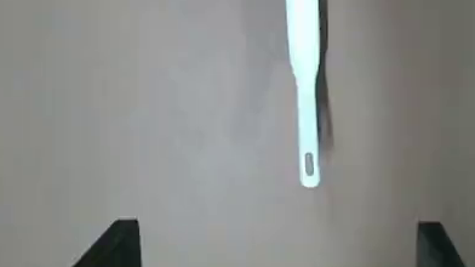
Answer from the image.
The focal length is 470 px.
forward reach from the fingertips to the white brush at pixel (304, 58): 17.0 in.
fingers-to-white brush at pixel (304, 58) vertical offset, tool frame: 0.7 in up.
